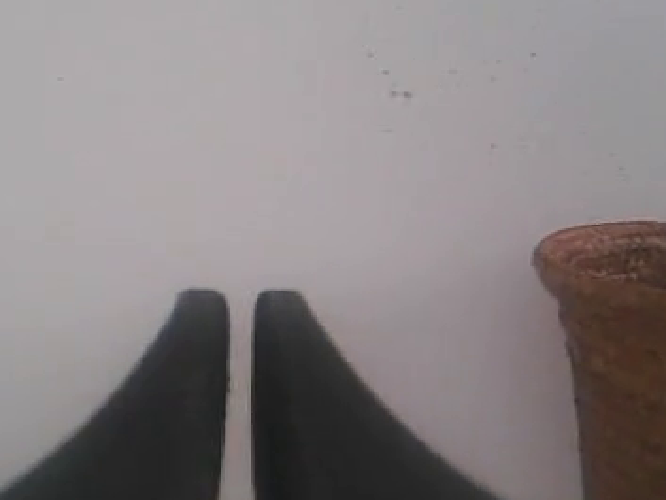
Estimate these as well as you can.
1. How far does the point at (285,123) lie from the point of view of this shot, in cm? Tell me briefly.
64.6 cm from the camera.
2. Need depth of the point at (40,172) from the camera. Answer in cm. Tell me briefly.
It's roughly 65.4 cm from the lens.
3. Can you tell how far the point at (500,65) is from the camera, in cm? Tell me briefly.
The point at (500,65) sits about 63.6 cm away.
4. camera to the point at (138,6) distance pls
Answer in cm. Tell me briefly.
Somewhere near 62.1 cm.
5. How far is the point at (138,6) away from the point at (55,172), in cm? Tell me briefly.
That's roughly 13.5 cm.
